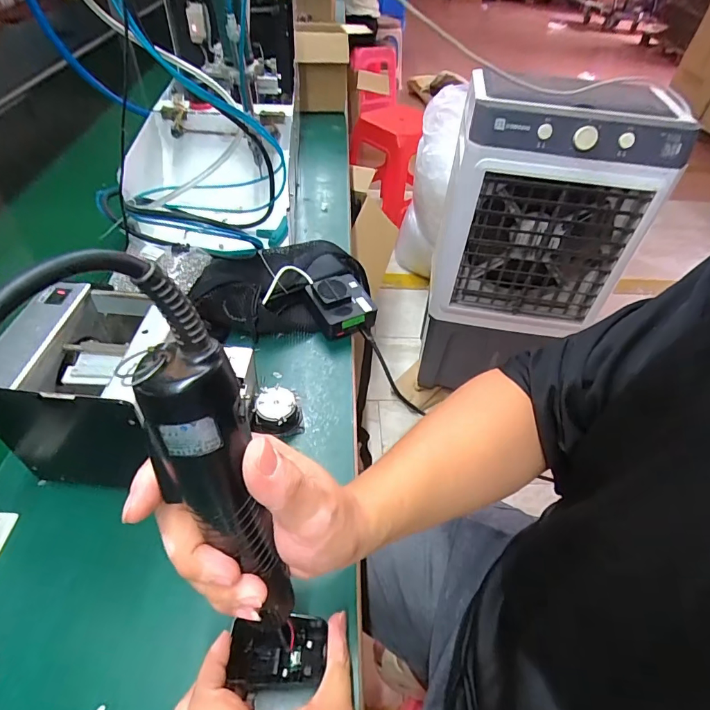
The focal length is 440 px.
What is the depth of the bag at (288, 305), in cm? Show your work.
Edges: (195, 308), (366, 277)
Real span ~ 24.4 cm
Apparent span = sqrt((366 - 195)**2 + (308 - 277)**2) = 174 px
Depth = focal length * real span / apparent span = 440 * 24.4 / 174 = 61.7 cm
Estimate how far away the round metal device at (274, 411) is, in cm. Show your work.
Edges: (251, 412), (302, 412)
Real span ~ 5.5 cm
Apparent span = 302 - 251 = 51 px
Depth = focal length * real span / apparent span = 440 * 5.5 / 51 = 47.5 cm
